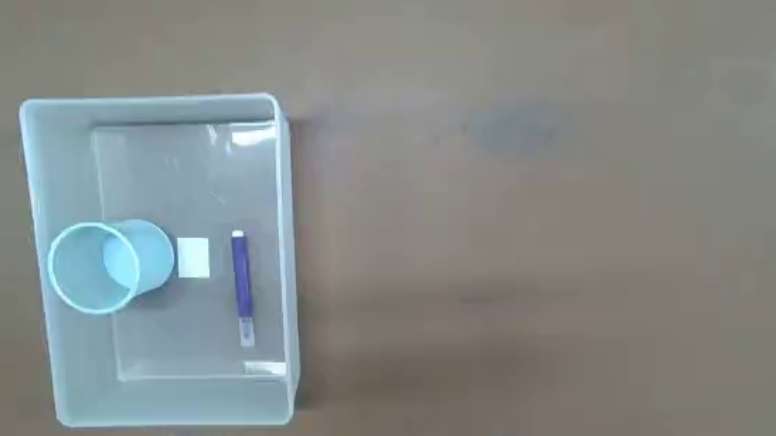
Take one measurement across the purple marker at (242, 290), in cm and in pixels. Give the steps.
Real span ~ 13.5 cm
Endpoints: (238, 229), (247, 345)
Span in the image = sqrt((247 - 238)**2 + (345 - 229)**2) = 116 px
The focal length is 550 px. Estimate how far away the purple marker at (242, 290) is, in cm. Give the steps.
Distance = focal length * real span / span in the image = 550 * 13.5 / 116 = 64.0 cm
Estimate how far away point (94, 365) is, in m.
0.603
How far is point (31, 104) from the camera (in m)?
0.499
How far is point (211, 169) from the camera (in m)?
0.607
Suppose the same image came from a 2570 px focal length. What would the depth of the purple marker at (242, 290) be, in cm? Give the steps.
Distance = focal length * real span / span in the image = 2570 * 13.5 / 116 = 299.1 cm
